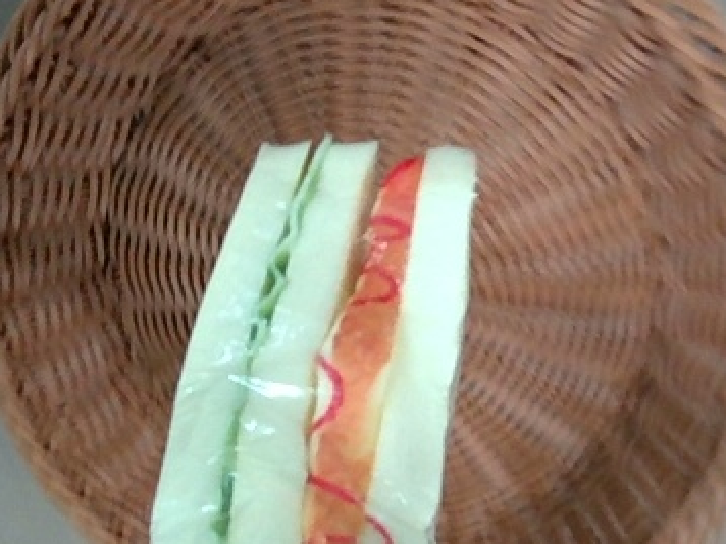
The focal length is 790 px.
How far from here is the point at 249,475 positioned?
0.432 feet

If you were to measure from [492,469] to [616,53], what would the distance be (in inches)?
6.43

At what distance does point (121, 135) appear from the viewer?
30.9 centimetres

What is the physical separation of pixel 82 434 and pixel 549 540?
0.190 m

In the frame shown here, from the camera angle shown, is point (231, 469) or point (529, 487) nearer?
point (231, 469)

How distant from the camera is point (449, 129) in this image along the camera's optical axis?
0.282 meters

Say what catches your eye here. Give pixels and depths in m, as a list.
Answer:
- sandwich (319, 432): 0.133 m
- reddish-brown wicker basket (594, 208): 0.277 m

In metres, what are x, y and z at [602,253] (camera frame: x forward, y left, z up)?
(0.280, -0.086, 0.006)

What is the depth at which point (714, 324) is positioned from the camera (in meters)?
0.256

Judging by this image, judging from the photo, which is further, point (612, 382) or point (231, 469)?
point (612, 382)

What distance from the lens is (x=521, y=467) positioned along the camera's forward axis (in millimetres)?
309

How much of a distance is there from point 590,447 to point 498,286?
0.240 feet

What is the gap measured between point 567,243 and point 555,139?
1.46 inches

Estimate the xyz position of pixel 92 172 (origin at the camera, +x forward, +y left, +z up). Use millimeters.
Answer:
(310, 103, 38)

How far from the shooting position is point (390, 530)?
126mm

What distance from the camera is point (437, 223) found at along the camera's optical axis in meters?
0.154

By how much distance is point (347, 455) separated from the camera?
0.131m

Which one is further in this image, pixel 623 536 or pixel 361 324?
pixel 623 536
